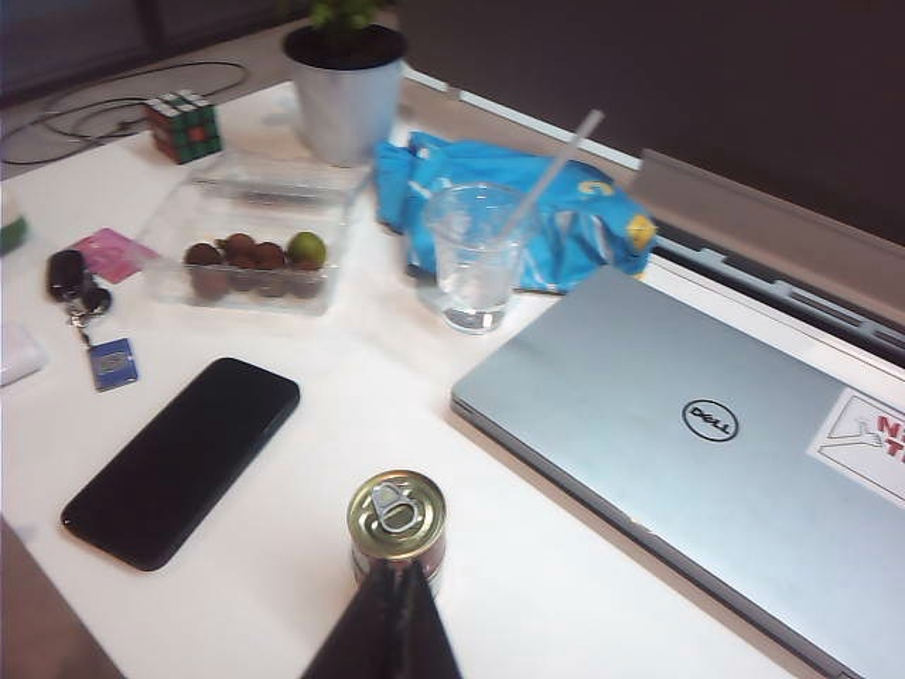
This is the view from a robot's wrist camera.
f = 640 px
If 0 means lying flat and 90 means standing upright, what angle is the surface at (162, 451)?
1°.
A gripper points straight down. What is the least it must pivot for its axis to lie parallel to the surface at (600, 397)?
89°.
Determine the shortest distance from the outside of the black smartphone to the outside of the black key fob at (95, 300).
0.131 m.
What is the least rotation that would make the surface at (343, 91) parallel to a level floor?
76°.
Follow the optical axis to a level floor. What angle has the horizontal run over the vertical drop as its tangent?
46°.
